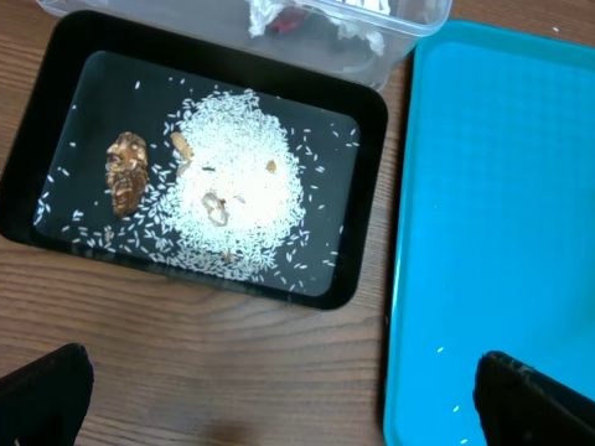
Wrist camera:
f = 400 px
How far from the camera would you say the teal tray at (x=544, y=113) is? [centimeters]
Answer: Maybe 40 centimeters.
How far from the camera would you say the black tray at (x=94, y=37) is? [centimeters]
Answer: Maybe 33 centimeters.
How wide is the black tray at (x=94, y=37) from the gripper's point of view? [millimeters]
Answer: I'd put it at 190 millimeters.
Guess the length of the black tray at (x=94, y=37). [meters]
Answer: Roughly 0.27 meters.
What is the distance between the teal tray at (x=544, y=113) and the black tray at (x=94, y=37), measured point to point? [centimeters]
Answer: It comes to 42 centimeters.
